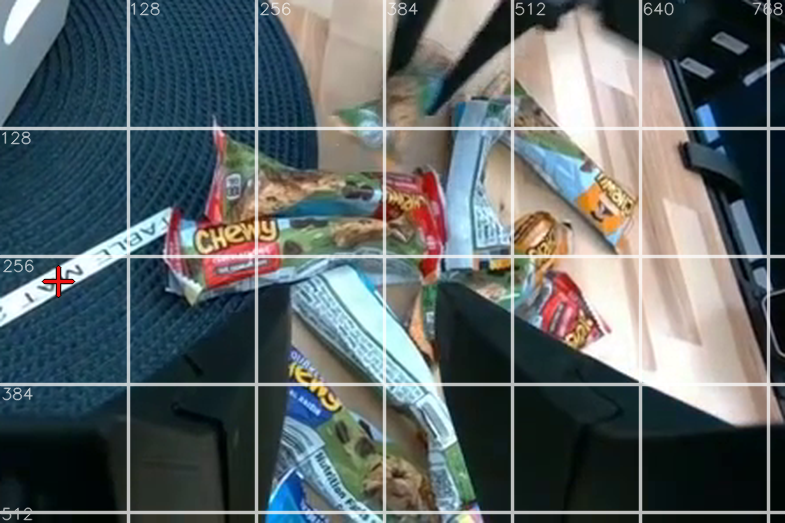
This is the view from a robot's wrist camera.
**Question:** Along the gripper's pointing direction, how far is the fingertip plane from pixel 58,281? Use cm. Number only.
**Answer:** 9.4

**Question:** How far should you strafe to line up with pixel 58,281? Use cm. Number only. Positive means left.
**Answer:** +10.6

